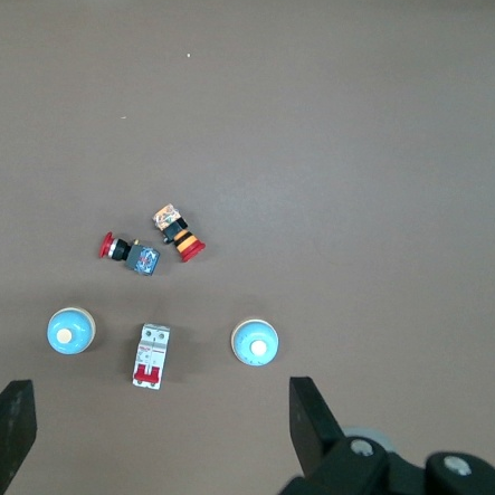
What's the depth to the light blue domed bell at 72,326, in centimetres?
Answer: 56.4 cm, roughly.
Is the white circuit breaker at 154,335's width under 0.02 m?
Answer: no
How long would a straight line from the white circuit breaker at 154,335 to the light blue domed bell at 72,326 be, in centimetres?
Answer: Roughly 10.9 cm.
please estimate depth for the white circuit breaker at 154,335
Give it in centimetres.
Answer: Roughly 56.4 cm from the viewpoint.
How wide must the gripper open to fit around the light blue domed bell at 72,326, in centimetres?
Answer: roughly 6.2 cm
